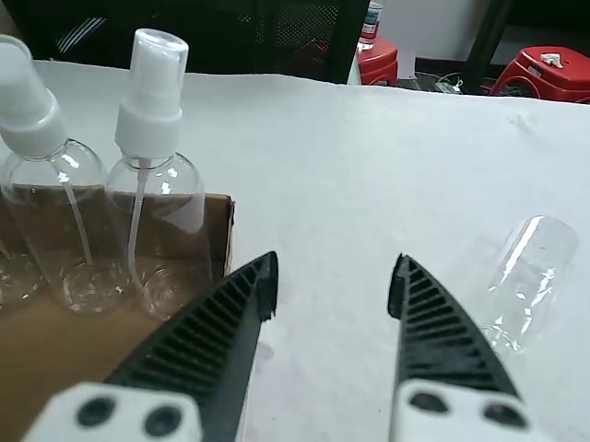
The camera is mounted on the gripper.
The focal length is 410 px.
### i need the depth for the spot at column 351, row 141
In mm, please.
372

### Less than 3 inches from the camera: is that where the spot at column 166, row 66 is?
no

